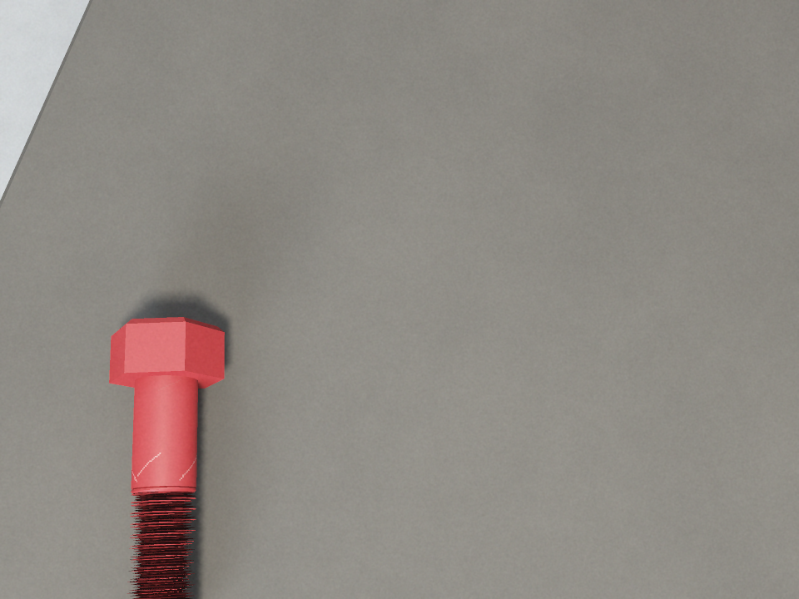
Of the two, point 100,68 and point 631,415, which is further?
point 100,68

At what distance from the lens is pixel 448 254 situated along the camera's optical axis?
261 mm

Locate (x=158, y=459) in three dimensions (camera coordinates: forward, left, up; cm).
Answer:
(22.6, 5.7, -3.8)

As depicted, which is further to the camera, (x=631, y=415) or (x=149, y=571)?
(x=631, y=415)

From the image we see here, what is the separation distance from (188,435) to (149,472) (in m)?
0.01

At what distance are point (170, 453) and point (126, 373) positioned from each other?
2.2cm

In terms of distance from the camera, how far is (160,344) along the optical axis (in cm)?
22.8

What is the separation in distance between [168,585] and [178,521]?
0.01 metres

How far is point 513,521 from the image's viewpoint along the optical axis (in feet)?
0.80

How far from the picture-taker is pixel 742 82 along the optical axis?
0.27 m

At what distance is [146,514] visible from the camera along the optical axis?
224 millimetres

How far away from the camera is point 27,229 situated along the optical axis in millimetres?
262

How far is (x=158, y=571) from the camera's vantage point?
0.22 m

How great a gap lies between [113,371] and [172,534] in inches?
1.68

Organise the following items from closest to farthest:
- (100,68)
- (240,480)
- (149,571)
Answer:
(149,571)
(240,480)
(100,68)

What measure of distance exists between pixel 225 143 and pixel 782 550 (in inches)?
7.24

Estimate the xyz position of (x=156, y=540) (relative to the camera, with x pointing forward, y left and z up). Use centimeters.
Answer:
(22.4, 5.7, -5.7)

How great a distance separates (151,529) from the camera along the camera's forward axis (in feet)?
0.74

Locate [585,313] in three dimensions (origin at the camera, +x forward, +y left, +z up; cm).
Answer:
(25.6, -5.0, -0.4)

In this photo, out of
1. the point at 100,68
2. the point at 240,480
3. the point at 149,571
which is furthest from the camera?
the point at 100,68

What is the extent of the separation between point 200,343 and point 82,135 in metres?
0.08

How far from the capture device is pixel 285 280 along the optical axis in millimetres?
259
